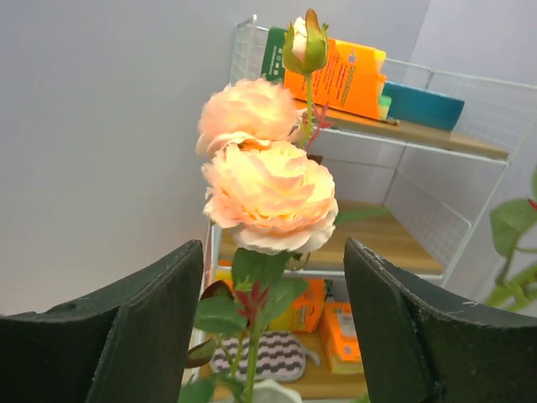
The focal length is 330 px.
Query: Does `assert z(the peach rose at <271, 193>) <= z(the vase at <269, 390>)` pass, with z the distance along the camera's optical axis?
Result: yes
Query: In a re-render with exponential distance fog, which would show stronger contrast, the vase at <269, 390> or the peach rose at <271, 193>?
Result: the peach rose
